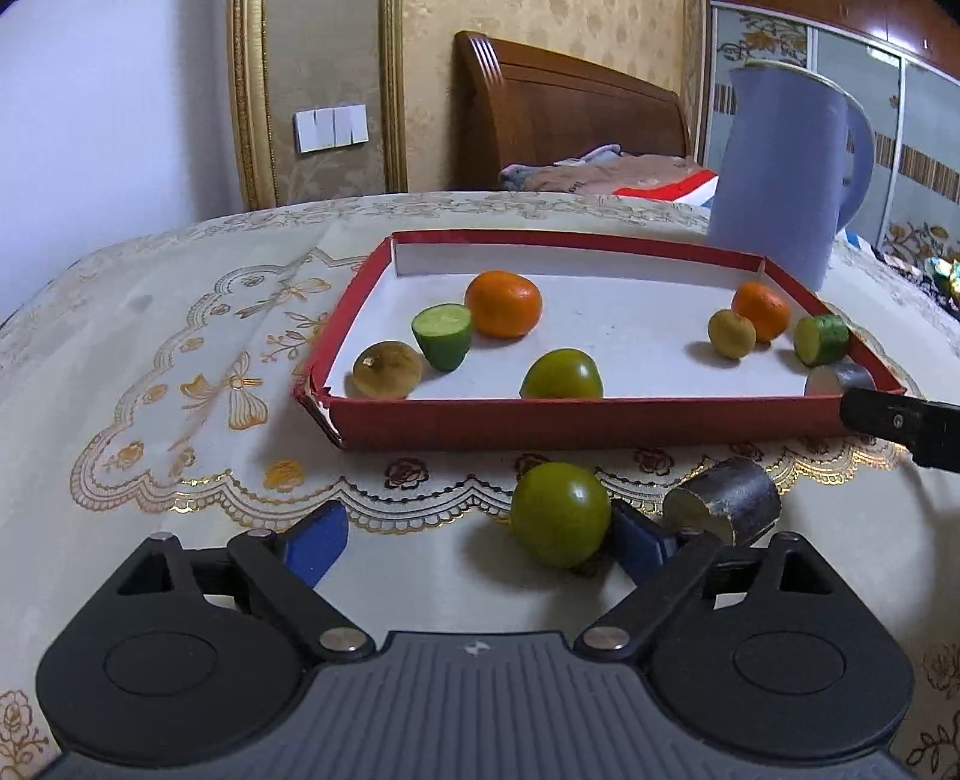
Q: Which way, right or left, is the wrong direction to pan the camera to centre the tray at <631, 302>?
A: left
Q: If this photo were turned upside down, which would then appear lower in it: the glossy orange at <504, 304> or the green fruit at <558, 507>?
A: the glossy orange
